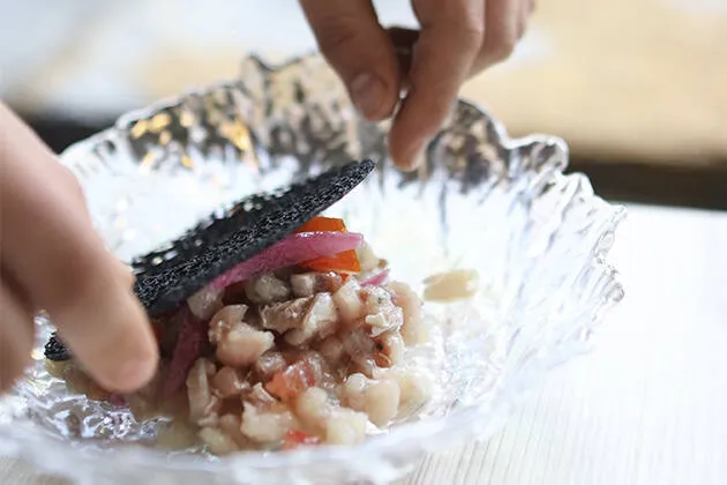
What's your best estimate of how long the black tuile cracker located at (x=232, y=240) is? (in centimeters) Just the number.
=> 9.0
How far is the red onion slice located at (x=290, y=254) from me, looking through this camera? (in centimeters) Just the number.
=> 34.3
